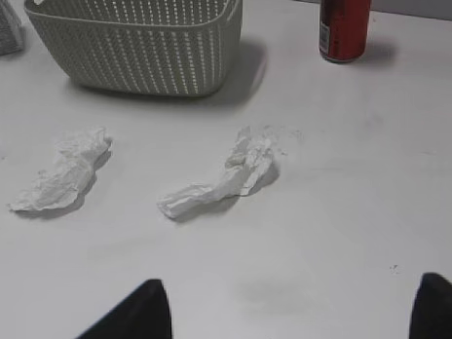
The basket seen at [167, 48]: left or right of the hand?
Left.
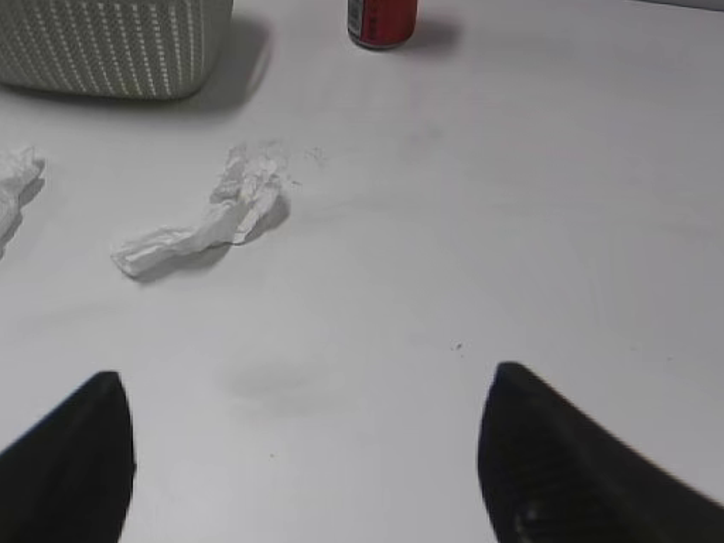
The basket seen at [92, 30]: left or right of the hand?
Left.
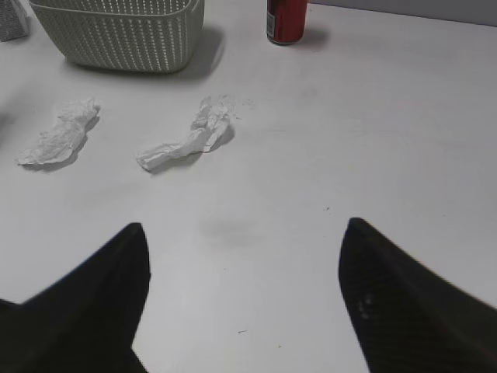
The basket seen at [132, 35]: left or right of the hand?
Left.
